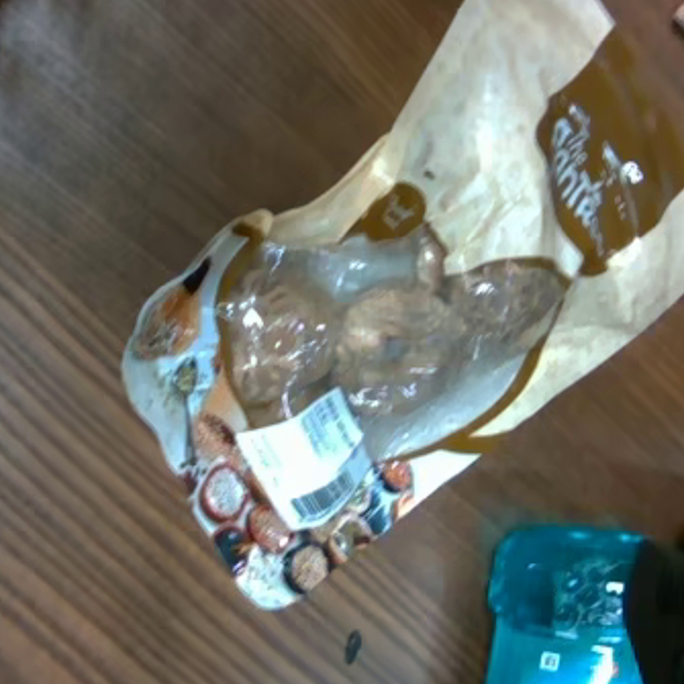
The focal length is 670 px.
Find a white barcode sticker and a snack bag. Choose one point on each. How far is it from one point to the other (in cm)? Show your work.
White barcode sticker: pixel (307, 456), depth ~ 22.1 cm
Snack bag: pixel (380, 319), depth ~ 21.5 cm
Gap in the image plane ~ 5.1 cm
Depth gap = 22.1 - 21.5 = 0.6 cm
Straight-line distance = sqrt(gap in the image plane**2 + depth gap**2) = sqrt(5.1**2 + 0.6**2) = 5.1 cm
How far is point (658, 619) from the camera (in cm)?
8.7
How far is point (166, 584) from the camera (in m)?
0.244
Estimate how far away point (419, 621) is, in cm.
26.5
